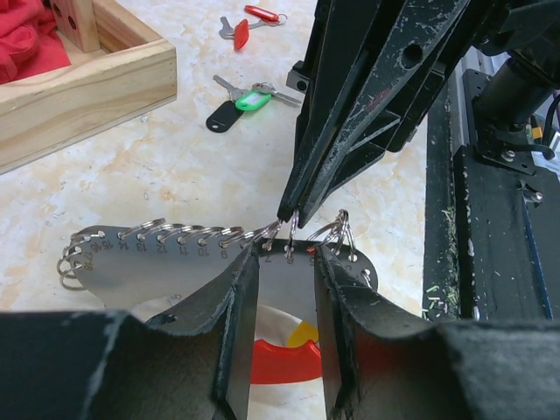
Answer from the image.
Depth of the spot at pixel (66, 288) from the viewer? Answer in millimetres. Depth: 203 millimetres.
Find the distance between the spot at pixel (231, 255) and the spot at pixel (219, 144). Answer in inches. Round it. Around 6 inches.
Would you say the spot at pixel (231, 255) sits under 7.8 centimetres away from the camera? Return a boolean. False
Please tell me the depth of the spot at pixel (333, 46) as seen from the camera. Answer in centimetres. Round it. About 14 centimetres from the camera.
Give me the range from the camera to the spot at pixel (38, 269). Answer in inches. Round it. Depth: 8 inches.
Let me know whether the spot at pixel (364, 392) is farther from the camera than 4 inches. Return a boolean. False
